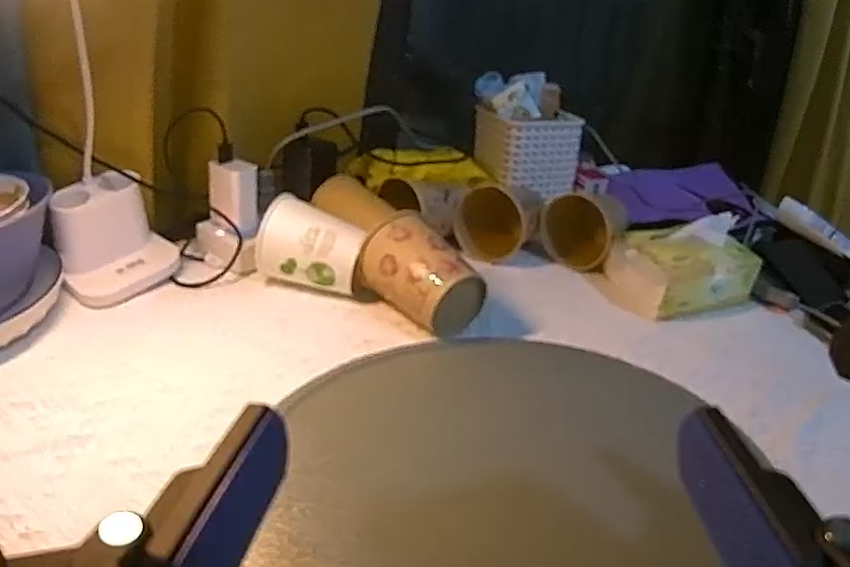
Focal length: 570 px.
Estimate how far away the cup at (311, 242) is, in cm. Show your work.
Real size ≈ 6.3 cm
Opposite edges: (301, 285), (320, 210)
Size in the image = √((320 − 301)² + (285 − 210)²) = 77 px
Depth = focal length × real size / size in the image = 570 × 6.3 / 77 = 46.6 cm
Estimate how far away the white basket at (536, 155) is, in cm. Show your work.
Real size ≈ 12.3 cm
Opposite edges: (474, 148), (579, 157)
Size in the image = √((579 − 474)² + (157 − 148)²) = 105 px
Depth = focal length × real size / size in the image = 570 × 12.3 / 105 = 66.8 cm
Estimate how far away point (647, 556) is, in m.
0.26
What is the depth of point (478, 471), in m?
0.30
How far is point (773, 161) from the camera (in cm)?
113.7
